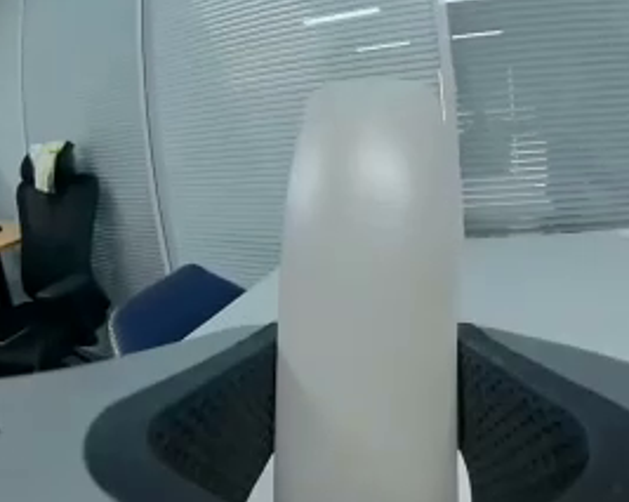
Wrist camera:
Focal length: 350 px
The camera sees pixel (517, 57) at a depth of 69.7 centimeters.
The distance separating pixel (130, 342) and pixel (517, 57) is roughly 102.2 centimeters.
Between pixel (587, 128) and pixel (173, 185), the greater distance from the camera belongs to pixel (173, 185).
Pixel (201, 147) has a depth from the camera of 119.4 centimeters.
The scene depth at pixel (130, 342) is 59.9 centimeters.
The estimated distance from pixel (163, 128) to pixel (201, 147) is 19.8 centimeters.
In the depth comparison of pixel (163, 128) and pixel (71, 142), the closer one is pixel (163, 128).
